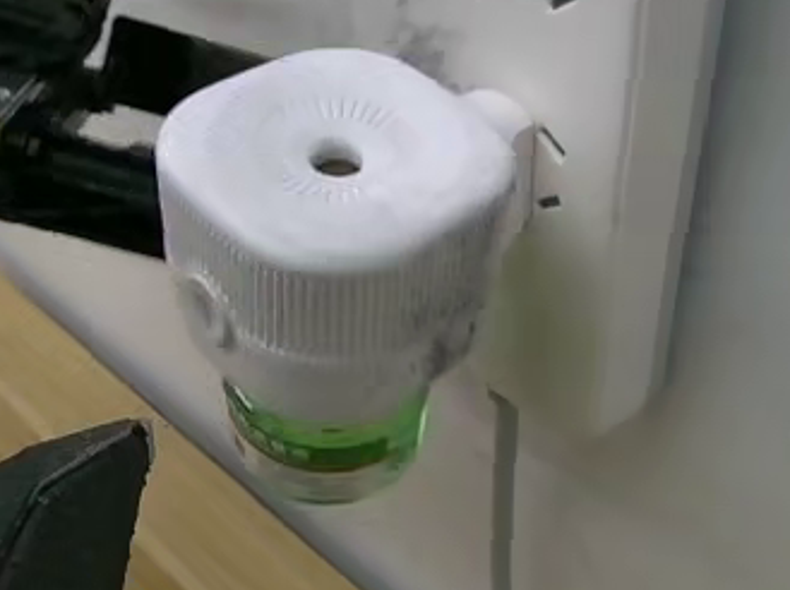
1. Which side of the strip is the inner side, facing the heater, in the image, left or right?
Left.
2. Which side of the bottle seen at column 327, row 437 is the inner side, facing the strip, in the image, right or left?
Right.
